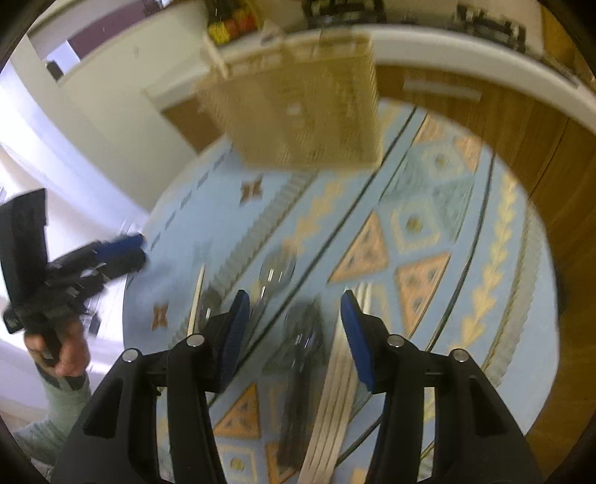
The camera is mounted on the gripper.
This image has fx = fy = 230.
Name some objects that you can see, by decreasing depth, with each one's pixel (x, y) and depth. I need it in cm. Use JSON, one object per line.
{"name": "wooden cabinet", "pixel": [195, 124], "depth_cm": 54.4}
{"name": "metal spoon", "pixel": [210, 302], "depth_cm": 23.4}
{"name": "metal spoon", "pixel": [277, 268], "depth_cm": 22.8}
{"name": "beige plastic basket", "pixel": [311, 104], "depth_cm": 18.3}

